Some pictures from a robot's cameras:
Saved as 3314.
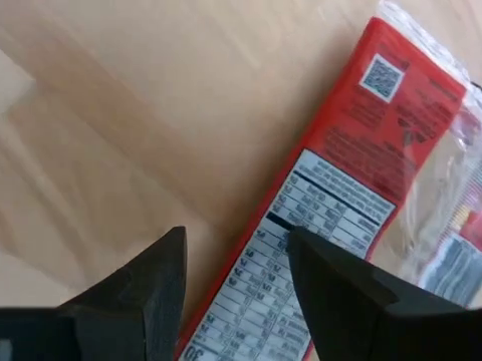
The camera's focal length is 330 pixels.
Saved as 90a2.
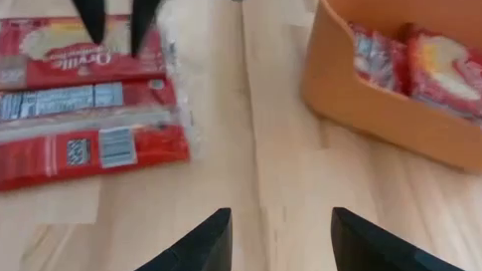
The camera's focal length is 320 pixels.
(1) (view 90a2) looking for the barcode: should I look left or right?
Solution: Left.
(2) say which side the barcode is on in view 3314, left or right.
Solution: Right.
